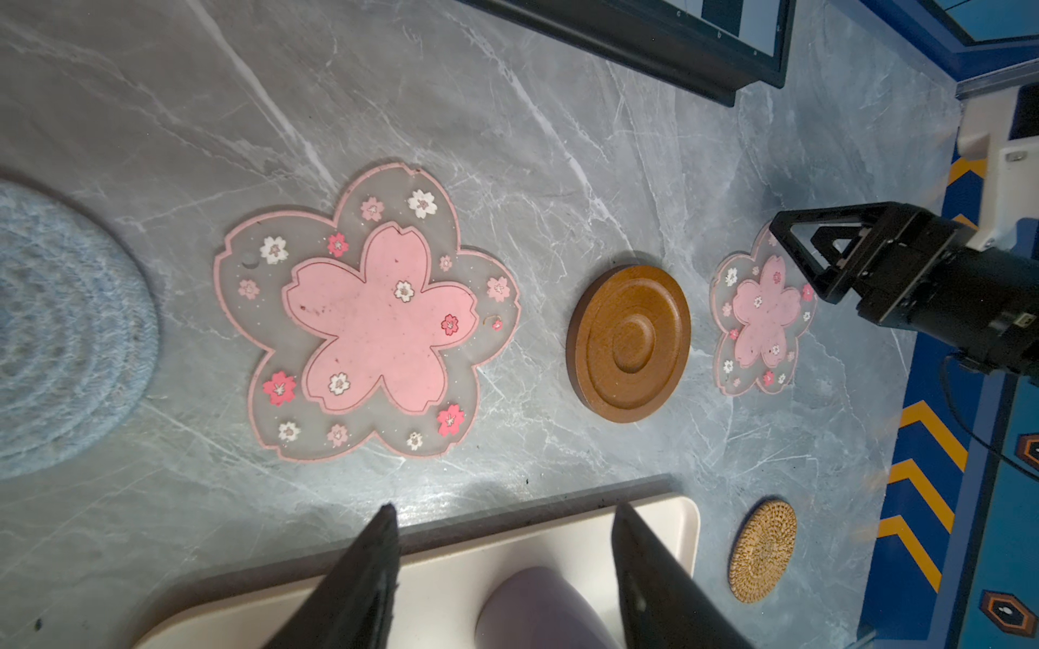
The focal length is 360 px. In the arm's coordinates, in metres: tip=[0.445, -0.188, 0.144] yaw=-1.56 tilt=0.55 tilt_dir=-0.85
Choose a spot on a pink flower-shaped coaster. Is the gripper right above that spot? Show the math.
Pink flower-shaped coaster: at (376, 312)
Where the gripper would land: (409, 388)
Error right in the picture ≈ -0.016 m
Error up in the picture ≈ 0.041 m
Picture right, in the arm's axes = (cos(yaw), sin(yaw)) = (cos(-1.56), sin(-1.56)) = (0.011, -1.000)
Picture up, in the arm's axes = (-sin(yaw), cos(yaw)) = (1.000, 0.011)
Move = error right · picture right + error up · picture up = -0.016 · (0.011, -1.000) + 0.041 · (1.000, 0.011) = (0.041, 0.016) m
Target = tip + move = (0.445, -0.188) + (0.041, 0.016) = (0.486, -0.172) m
Distance to move = √(0.041² + 0.016²) = 0.044 m
Lined up (within 0.02 m)? 0.044 ≥ 0.02, so no
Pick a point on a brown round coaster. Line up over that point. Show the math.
Brown round coaster: at (629, 332)
Where the gripper would land: (409, 388)
Error right in the picture ≈ 0.159 m
Error up in the picture ≈ 0.019 m
Picture right, in the arm's axes = (cos(yaw), sin(yaw)) = (cos(-1.56), sin(-1.56)) = (0.011, -1.000)
Picture up, in the arm's axes = (-sin(yaw), cos(yaw)) = (1.000, 0.011)
Move = error right · picture right + error up · picture up = 0.159 · (0.011, -1.000) + 0.019 · (1.000, 0.011) = (0.021, -0.159) m
Target = tip + move = (0.445, -0.188) + (0.021, -0.159) = (0.466, -0.347) m
Distance to move = √(0.021² + (-0.159)²) = 0.160 m
Lined up before the move (within 0.02 m)? 0.160 ≥ 0.02, so no
